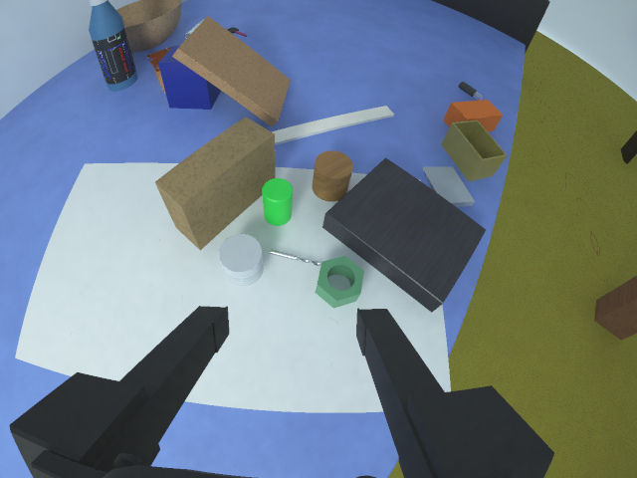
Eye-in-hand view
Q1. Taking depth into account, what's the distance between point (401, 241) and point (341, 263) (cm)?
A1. 6.1

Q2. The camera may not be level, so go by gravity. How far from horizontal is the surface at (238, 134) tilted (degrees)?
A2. 0

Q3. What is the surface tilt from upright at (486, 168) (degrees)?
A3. 0

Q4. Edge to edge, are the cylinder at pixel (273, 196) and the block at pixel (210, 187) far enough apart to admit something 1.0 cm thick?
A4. yes

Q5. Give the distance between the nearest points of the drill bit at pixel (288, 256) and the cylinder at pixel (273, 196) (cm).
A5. 2.8

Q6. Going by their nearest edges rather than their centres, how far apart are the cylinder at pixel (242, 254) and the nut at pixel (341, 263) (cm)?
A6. 5.1

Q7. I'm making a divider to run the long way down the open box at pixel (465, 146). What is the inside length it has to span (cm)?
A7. 6.4

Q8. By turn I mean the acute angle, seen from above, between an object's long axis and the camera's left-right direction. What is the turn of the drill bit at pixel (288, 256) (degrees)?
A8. 13

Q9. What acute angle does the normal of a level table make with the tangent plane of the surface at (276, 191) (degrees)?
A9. 90

